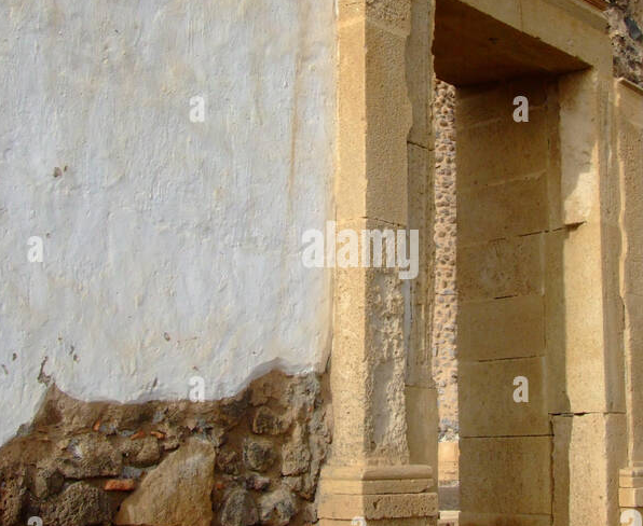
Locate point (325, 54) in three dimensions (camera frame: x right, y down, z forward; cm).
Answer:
(2, -79, 424)

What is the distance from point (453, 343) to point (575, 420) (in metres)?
9.69

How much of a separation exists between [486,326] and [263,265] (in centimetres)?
211

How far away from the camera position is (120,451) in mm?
3479

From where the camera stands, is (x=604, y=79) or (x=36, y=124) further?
(x=604, y=79)

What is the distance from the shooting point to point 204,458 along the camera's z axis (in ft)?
12.0

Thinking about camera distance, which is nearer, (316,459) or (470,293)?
(316,459)

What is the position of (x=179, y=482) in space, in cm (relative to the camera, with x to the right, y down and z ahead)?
(-46, 71, 358)

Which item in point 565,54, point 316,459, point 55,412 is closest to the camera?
point 55,412

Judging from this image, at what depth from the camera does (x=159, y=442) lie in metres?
3.58

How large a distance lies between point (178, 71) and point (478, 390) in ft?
8.51

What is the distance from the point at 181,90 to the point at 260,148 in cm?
37

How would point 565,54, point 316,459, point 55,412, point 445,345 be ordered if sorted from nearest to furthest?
point 55,412
point 316,459
point 565,54
point 445,345

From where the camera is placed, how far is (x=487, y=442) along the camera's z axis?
18.2 ft

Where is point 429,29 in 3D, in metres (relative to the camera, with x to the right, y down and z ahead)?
(0.44, -0.95, 4.53)

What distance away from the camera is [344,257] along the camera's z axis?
4.12 m

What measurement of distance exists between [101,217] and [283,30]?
1072mm

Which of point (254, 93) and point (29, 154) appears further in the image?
point (254, 93)

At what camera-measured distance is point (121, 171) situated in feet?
11.9

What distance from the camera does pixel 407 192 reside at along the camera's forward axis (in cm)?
428

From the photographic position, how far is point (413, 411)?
4169 millimetres

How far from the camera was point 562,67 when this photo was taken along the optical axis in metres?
5.58

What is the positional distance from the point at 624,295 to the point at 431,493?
200 cm
